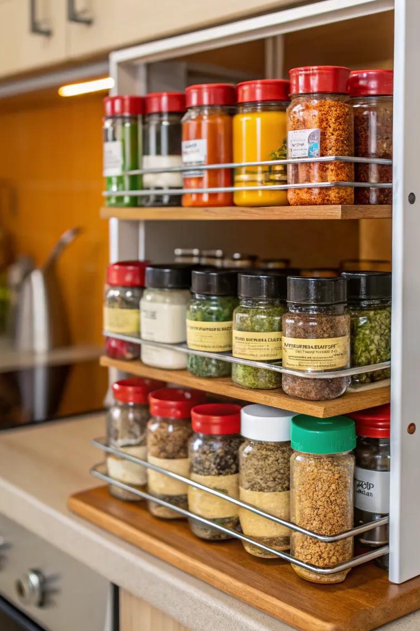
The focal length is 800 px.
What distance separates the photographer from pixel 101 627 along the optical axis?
97 centimetres

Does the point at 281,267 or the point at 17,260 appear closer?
the point at 281,267

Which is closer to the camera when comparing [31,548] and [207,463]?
[207,463]

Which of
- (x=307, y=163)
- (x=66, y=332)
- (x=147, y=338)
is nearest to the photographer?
(x=307, y=163)

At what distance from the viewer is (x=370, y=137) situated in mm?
777

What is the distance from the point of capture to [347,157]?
0.74 metres

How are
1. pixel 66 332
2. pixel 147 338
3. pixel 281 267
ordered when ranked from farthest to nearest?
pixel 66 332 > pixel 281 267 > pixel 147 338

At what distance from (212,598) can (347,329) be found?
293mm

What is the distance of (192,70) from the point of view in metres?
1.20

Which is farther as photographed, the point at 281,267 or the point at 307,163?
the point at 281,267

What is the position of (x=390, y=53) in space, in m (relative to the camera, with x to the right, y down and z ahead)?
(0.28, -0.41, 1.22)

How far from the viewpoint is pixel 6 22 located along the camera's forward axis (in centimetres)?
140

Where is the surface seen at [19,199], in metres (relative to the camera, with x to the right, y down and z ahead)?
(-0.56, -0.34, 2.37)

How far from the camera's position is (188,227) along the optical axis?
1.16m

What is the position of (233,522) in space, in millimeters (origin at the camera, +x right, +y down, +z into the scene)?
(26, 225, 874)

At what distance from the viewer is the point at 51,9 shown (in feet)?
4.19

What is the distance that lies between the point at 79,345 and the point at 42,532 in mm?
1161

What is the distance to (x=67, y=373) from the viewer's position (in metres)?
1.81

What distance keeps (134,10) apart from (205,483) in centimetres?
64

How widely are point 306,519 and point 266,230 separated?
60cm

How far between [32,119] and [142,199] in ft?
4.53

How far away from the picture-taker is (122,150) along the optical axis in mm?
1008

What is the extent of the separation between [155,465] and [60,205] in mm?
1377
